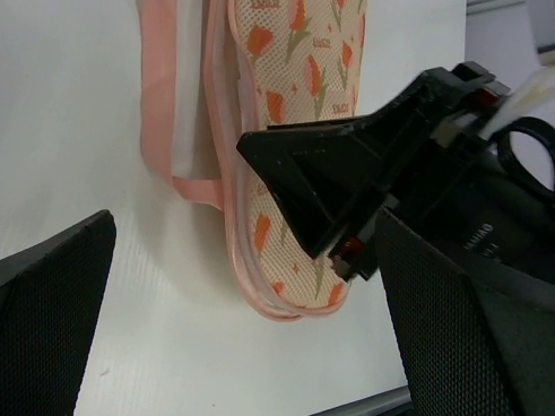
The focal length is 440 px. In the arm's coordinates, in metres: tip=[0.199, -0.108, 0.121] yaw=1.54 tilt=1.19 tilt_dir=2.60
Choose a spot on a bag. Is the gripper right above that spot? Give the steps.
Bag: pixel (285, 268)
Where the gripper would land: (64, 210)
Error right in the image ~ 0.120 m
Error up in the image ~ -0.040 m
Image right, in the arm's axes = (cos(yaw), sin(yaw)) = (cos(1.54), sin(1.54)) = (0.031, 1.000)
Image up, in the arm's axes = (-sin(yaw), cos(yaw)) = (-1.000, 0.031)
Move = error right * image right + error up * image up = 0.120 * (0.031, 1.000) + (-0.040) * (-1.000, 0.031) = (0.044, 0.119) m
Target = tip + move = (0.199, -0.108) + (0.044, 0.119) = (0.243, 0.011) m
Distance to move = sqrt(0.044**2 + 0.119**2) = 0.127 m
Lined up (within 0.02 m)? 0.127 >= 0.02, so no
